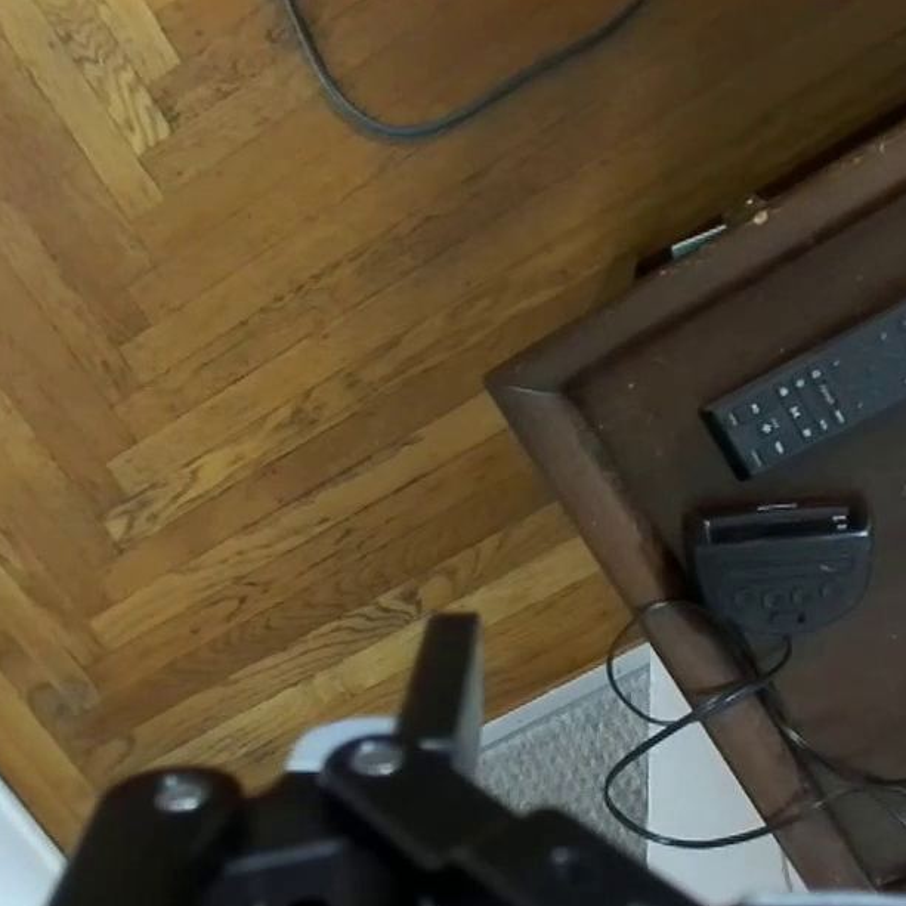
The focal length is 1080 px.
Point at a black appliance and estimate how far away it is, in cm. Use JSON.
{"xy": [785, 568], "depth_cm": 56.4}
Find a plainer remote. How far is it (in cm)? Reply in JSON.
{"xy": [883, 358], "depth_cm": 53.9}
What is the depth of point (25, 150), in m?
1.226
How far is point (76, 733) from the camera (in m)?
1.499
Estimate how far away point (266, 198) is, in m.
1.219
